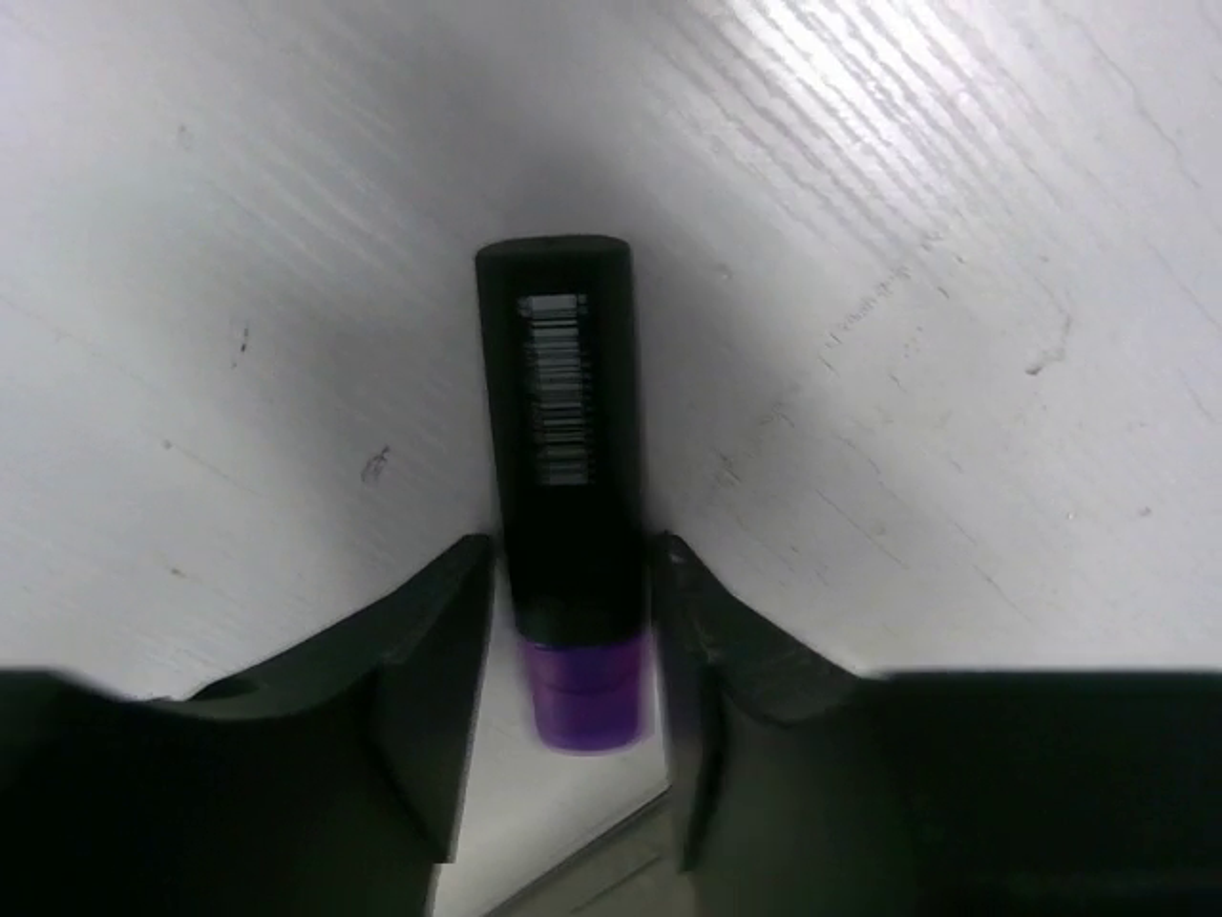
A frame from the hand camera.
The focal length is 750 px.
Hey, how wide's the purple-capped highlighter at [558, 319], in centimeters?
Looks like 2.4 cm.

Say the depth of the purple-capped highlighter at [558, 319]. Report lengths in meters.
I'd estimate 0.111 m.

